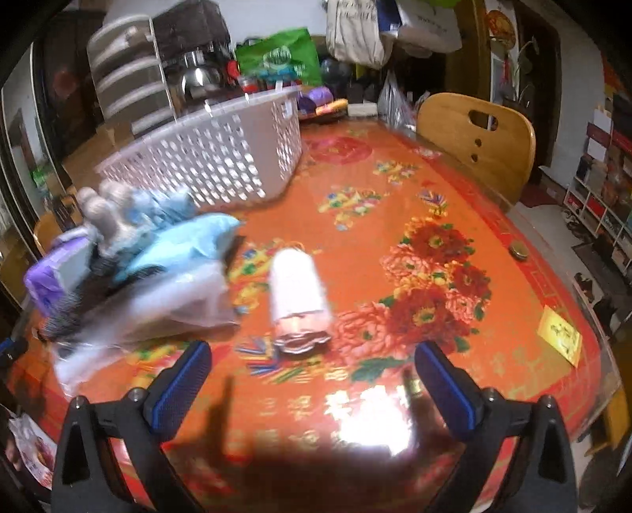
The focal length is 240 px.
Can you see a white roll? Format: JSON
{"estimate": true}
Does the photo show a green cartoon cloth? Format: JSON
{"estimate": false}
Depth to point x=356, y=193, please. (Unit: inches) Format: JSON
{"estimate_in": 10.6}
